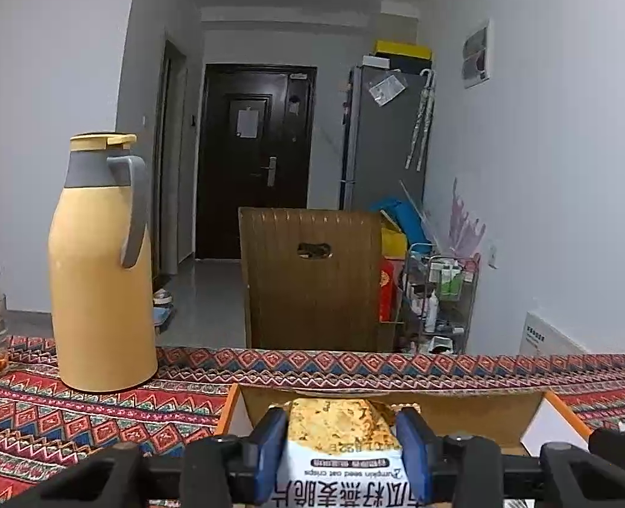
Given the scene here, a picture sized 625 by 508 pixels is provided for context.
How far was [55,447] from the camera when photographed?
0.373m

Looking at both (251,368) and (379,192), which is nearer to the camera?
(251,368)

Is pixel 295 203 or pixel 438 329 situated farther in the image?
pixel 295 203

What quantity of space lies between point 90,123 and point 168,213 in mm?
1466

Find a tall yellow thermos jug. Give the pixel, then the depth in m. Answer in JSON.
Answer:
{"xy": [103, 266], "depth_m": 0.477}

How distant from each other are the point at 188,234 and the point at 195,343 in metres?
2.316

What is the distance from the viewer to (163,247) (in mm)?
3796

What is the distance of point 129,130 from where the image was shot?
2.686 meters

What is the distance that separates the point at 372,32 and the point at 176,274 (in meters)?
2.878

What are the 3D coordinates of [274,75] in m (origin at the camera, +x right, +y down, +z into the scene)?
(-0.426, -1.910, 4.556)

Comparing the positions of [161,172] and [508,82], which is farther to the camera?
[161,172]

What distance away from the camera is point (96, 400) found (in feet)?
1.577

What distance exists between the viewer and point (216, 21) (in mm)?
4117

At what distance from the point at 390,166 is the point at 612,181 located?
2005 millimetres

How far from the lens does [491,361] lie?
2.118 ft

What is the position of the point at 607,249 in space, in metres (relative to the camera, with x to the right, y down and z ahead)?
(0.846, -0.036, 1.106)

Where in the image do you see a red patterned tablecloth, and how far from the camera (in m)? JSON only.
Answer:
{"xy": [49, 422], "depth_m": 0.416}

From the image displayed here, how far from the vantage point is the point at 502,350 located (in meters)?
1.720

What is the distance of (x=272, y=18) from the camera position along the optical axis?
13.524 feet
